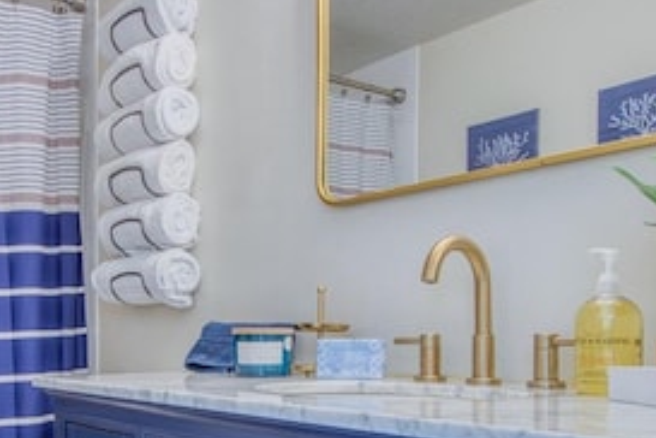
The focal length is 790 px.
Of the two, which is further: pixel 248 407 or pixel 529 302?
pixel 529 302

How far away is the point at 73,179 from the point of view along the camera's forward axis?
2.39 meters

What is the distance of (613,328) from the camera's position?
1123 millimetres

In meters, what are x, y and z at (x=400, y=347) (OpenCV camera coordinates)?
(0.13, 0.25, 1.52)

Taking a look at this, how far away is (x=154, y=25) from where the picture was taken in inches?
78.4

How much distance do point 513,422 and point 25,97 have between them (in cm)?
196

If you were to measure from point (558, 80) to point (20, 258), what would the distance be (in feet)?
5.13

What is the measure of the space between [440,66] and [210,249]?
2.50 feet

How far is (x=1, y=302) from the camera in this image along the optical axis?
7.05ft

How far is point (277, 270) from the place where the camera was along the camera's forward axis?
179 cm

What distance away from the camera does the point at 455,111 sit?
4.82 feet

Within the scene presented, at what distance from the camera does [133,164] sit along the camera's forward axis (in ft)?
6.54

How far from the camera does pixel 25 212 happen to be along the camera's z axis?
7.38ft

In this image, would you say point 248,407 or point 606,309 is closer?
point 248,407

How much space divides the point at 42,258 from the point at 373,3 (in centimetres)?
125

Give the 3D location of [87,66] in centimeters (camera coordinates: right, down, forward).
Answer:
(-76, -48, 247)

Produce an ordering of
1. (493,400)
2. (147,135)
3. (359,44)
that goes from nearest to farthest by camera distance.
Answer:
(493,400)
(359,44)
(147,135)

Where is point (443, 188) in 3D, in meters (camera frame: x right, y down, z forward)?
(0.20, -0.05, 1.47)

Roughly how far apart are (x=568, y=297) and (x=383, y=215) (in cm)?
41

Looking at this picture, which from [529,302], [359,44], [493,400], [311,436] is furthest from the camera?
[359,44]

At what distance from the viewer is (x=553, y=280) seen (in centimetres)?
130

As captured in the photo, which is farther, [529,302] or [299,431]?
[529,302]

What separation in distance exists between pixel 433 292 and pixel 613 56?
0.47 meters
